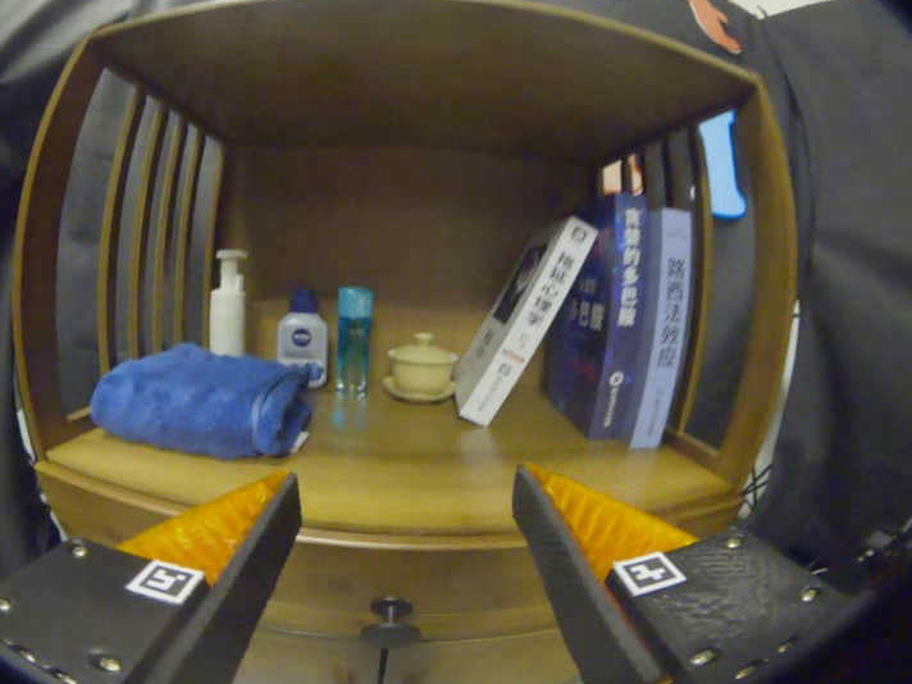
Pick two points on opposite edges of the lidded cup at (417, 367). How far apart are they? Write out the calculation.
Actual span ≈ 7.2 cm
Edge pixels: (387, 362), (450, 373)
Span in the image = √((450 − 387)² + (373 − 362)²) = 64 px
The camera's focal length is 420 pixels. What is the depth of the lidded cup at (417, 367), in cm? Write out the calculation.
Distance from the camera = focal length × actual span / span in the image = 420 × 7.2 / 64 = 47.2 cm
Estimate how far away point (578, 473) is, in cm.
29.8
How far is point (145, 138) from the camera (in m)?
0.323
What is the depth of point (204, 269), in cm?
49.9
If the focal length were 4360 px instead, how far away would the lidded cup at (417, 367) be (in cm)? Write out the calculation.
Distance from the camera = focal length × actual span / span in the image = 4360 × 7.2 / 64 = 490.5 cm
